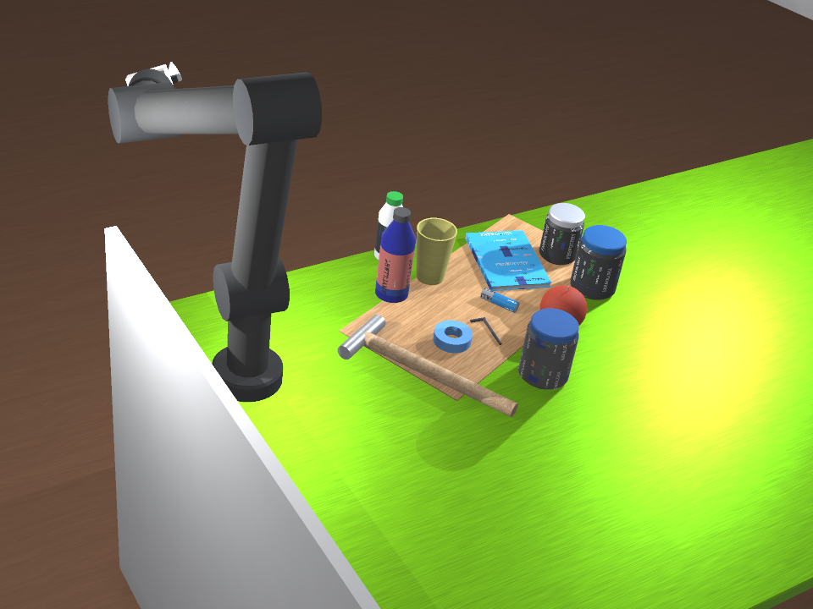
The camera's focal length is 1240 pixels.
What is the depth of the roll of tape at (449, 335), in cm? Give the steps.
True span ≈ 6.5 cm
Edges: (433, 333), (471, 339)
Span in the image = √((471 − 433)² + (339 − 333)²) = 38 px
Distance from the camera = focal length × true span / span in the image = 1240 × 6.5 / 38 = 212.1 cm
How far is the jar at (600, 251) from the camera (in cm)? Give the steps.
True span ≈ 13.5 cm
Edges: (590, 297), (607, 226)
Span in the image = √((607 − 590)² + (297 − 226)²) = 73 px
Distance from the camera = focal length × true span / span in the image = 1240 × 13.5 / 73 = 229.3 cm
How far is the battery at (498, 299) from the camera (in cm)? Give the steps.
True span ≈ 7.1 cm
Edges: (482, 292), (518, 308)
Span in the image = √((518 − 482)² + (308 − 292)²) = 39 px
Distance from the camera = focal length × true span / span in the image = 1240 × 7.1 / 39 = 225.7 cm
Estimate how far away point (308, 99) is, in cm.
161.1
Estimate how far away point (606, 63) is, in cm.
461.8
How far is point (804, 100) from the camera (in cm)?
456.0
